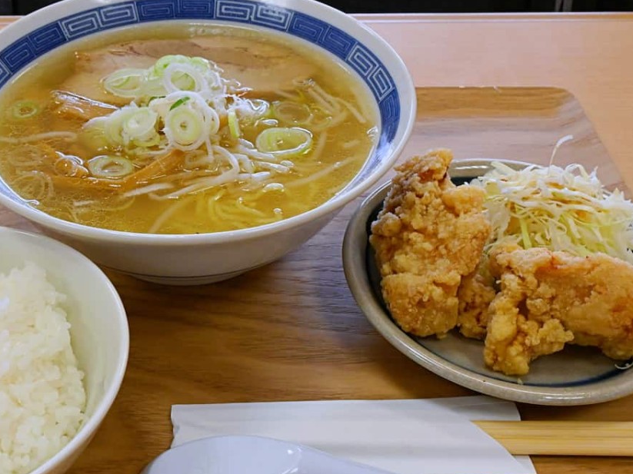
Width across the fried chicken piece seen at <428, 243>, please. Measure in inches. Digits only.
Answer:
1.8
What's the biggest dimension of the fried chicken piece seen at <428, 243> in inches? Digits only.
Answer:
2.9
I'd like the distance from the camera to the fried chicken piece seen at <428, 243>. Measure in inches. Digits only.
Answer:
17.6
